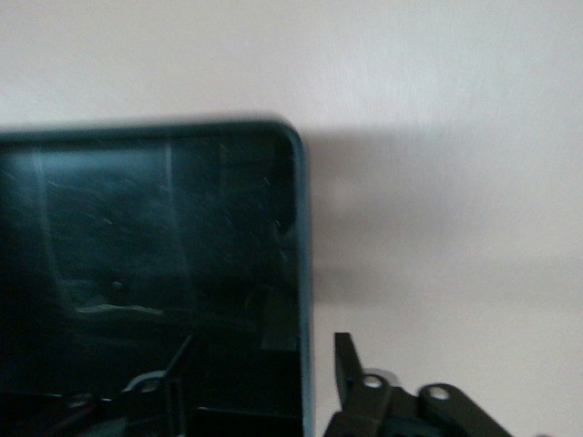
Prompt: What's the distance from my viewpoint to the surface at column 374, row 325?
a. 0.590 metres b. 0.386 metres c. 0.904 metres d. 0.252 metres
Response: d.

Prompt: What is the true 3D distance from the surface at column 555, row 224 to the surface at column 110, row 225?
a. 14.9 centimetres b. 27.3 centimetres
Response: b.

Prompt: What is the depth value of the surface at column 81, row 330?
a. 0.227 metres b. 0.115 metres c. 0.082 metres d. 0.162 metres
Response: a.

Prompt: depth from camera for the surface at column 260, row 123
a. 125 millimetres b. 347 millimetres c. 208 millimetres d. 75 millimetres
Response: c.

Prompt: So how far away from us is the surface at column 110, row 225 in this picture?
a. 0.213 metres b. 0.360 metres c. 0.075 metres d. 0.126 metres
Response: a.

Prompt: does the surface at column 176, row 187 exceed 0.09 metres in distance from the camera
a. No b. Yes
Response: b.

